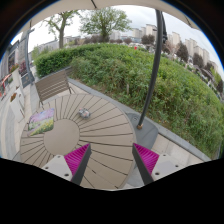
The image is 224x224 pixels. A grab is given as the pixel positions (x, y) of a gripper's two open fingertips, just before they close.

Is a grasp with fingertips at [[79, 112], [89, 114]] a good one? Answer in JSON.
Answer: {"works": false, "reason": "too_narrow"}

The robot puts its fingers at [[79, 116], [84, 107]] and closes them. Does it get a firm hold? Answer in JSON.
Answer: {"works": false, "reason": "slips"}

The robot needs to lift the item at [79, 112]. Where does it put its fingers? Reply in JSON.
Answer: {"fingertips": [[77, 115], [87, 108]]}

